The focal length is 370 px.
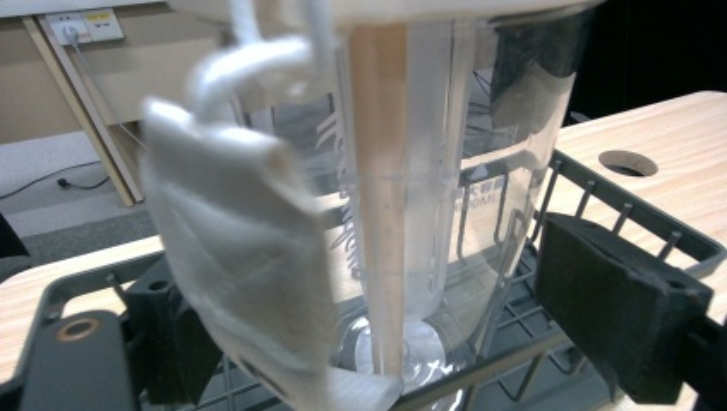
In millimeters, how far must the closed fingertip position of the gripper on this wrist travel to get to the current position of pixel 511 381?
136

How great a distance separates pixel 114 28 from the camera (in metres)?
1.095

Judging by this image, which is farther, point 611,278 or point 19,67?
point 19,67

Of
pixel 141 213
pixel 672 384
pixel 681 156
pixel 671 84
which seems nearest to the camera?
pixel 672 384

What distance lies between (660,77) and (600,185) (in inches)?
49.74

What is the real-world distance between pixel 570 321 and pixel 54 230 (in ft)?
5.562

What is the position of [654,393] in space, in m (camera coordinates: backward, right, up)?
(-0.068, 0.053, -0.034)

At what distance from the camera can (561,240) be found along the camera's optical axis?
8.7 cm

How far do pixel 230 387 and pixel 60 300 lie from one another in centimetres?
9.6

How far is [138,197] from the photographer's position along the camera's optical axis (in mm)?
1420

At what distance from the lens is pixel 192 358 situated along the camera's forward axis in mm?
71

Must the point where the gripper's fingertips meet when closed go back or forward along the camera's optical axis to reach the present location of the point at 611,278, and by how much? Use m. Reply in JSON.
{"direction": "back", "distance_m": 0.041}

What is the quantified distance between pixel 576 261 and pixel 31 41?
1479mm

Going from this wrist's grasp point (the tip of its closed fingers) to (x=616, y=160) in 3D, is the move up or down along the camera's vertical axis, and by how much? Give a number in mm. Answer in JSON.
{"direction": "up", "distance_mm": 55}

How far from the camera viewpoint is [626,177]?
1.158 feet

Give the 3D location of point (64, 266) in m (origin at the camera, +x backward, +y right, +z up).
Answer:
(-0.292, -0.237, -0.048)

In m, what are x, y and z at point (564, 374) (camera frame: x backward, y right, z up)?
(-0.197, 0.107, -0.090)

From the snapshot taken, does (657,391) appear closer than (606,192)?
Yes

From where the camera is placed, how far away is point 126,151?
135.5 cm

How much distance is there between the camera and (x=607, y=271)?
0.241 feet

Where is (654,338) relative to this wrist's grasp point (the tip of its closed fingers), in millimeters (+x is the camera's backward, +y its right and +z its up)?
(49, 41, -16)

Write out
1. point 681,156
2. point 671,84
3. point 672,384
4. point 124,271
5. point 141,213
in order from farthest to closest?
point 141,213, point 671,84, point 681,156, point 124,271, point 672,384

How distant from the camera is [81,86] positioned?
1159 mm

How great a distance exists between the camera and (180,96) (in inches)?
50.66

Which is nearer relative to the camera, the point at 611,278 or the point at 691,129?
the point at 611,278

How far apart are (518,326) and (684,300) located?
0.581ft
